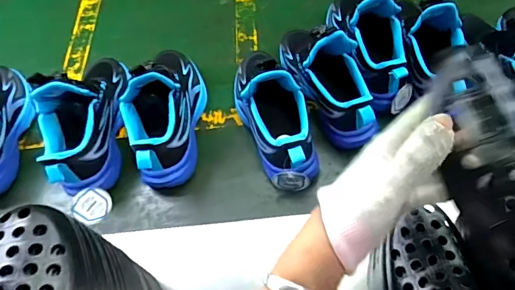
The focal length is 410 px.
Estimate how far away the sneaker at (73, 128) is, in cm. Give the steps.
Edge pixels: (106, 58), (106, 190)
Physical size across the view ≈ 19.0 cm
Apparent size = 190 − 58 = 132 px
Depth = focal length × physical size / apparent size = 410 × 19.0 / 132 = 59.0 cm
